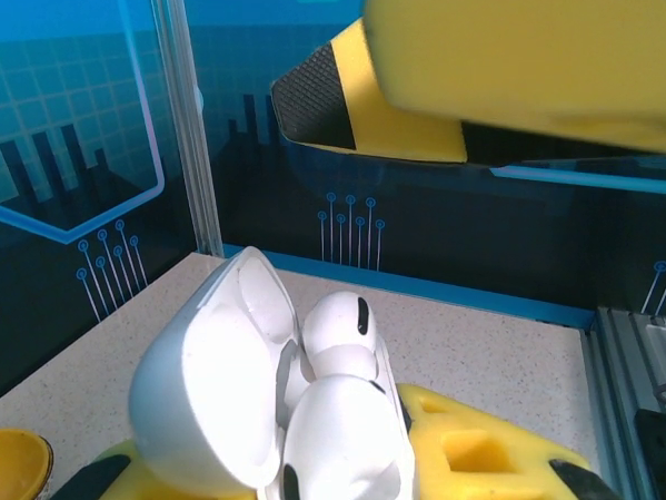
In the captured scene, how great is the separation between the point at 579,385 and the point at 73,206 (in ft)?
2.401

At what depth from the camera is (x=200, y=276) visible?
0.791m

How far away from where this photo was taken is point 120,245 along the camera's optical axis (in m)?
0.711

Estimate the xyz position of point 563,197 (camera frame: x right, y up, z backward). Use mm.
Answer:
(337, 77, -632)

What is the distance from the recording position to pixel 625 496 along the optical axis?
42.7cm

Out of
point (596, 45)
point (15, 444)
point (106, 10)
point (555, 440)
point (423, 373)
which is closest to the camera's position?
point (596, 45)

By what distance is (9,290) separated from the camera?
551 mm

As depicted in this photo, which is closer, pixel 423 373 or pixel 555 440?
pixel 555 440

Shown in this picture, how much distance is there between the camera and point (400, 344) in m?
0.624

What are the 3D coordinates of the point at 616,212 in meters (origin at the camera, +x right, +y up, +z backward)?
(0.404, 0.054, -0.613)

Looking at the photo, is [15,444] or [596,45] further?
[15,444]

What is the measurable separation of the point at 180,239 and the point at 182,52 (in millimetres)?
339

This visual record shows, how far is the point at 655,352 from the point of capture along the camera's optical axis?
59.2 cm

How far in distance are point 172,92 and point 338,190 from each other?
1.105 ft

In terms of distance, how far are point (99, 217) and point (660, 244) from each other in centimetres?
83.1

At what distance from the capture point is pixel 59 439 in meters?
0.494

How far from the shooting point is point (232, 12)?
682 millimetres

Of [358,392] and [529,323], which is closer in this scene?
[358,392]

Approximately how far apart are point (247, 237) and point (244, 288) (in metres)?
0.834

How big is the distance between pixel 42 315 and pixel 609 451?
2.404 ft

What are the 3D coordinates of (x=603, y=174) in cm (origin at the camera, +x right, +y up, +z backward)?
(37.3, 10.4, -59.4)

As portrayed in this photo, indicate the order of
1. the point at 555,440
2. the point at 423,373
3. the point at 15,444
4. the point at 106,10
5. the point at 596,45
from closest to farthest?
the point at 596,45 → the point at 15,444 → the point at 555,440 → the point at 423,373 → the point at 106,10

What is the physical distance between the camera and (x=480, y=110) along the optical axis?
0.052 m
